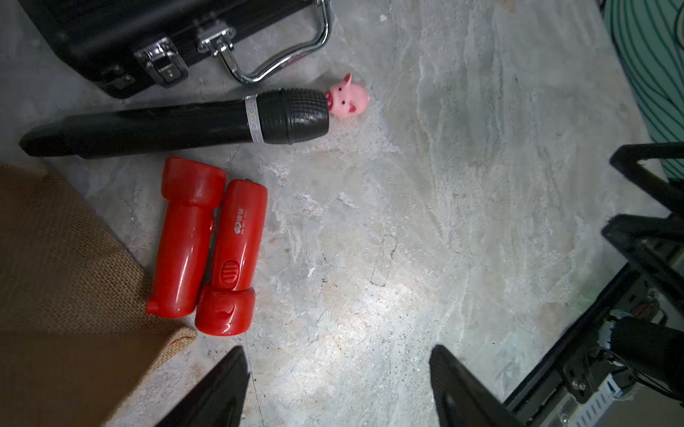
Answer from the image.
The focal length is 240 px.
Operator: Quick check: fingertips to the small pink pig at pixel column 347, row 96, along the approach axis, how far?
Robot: 18.3 cm along the approach axis.
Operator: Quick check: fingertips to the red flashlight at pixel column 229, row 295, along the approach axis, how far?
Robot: 8.8 cm along the approach axis.
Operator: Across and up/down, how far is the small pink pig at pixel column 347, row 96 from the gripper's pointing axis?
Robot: It's 1.0 cm right and 8.2 cm up.
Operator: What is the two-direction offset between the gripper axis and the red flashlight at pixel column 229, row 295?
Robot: It's 9.0 cm left and 5.6 cm down.
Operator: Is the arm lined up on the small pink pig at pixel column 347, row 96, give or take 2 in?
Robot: No
